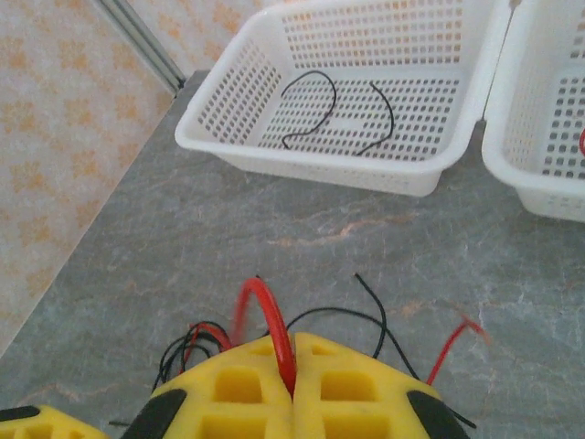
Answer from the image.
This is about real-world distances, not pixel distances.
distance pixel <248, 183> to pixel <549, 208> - 355 mm
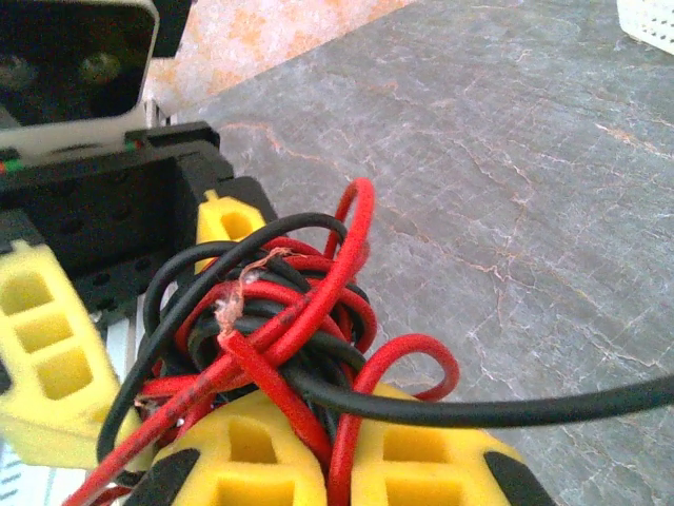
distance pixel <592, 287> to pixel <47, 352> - 287 mm
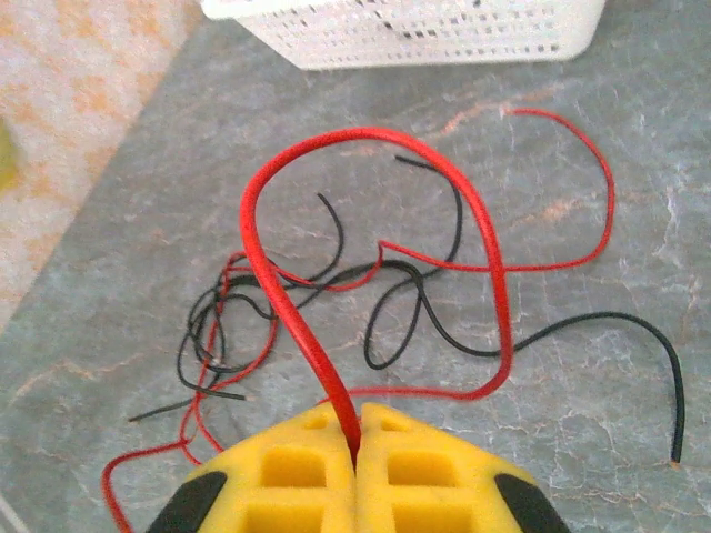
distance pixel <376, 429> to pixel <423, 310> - 212 mm
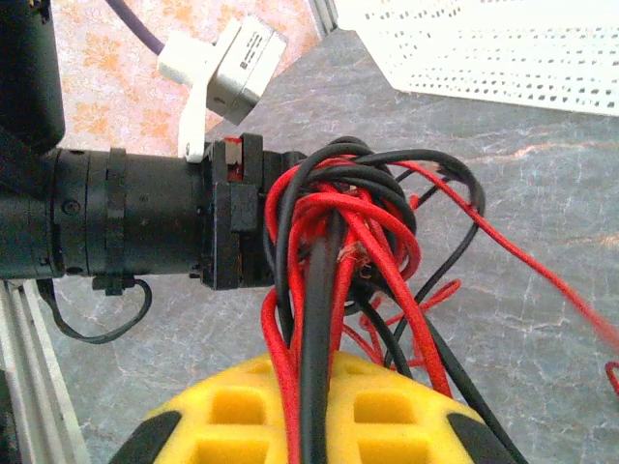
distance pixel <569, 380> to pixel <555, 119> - 243 mm
